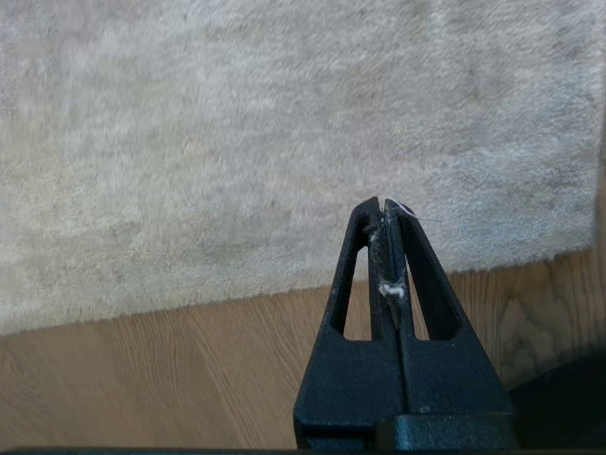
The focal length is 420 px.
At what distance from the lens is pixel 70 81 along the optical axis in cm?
44.0

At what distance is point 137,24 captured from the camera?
0.41 meters

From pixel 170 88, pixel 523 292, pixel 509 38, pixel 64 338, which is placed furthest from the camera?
pixel 64 338

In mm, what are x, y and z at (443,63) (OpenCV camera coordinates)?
(131, -153, 379)

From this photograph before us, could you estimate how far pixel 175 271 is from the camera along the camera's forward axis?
51.2 centimetres

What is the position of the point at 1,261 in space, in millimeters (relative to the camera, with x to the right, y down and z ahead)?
(-362, 41, 541)

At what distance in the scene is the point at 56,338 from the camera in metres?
0.59

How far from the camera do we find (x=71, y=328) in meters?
0.58

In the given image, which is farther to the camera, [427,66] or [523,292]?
[523,292]

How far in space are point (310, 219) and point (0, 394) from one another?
0.54 m

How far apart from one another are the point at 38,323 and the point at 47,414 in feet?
0.55

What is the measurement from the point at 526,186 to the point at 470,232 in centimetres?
7.3

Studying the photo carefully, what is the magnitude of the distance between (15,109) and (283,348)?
0.40 metres

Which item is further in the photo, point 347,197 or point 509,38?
point 347,197

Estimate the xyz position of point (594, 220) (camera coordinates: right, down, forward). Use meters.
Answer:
(0.314, -0.007, 0.417)

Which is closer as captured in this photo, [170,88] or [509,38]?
[509,38]

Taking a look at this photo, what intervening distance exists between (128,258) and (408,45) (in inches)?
15.32

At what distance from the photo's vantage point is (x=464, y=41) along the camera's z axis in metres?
0.37

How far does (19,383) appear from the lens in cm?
62.8

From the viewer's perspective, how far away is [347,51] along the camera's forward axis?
0.39 m

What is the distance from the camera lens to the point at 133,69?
42.6 centimetres

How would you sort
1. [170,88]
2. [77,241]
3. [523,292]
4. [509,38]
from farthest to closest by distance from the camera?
[77,241]
[523,292]
[170,88]
[509,38]

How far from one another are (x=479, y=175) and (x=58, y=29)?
0.43 m
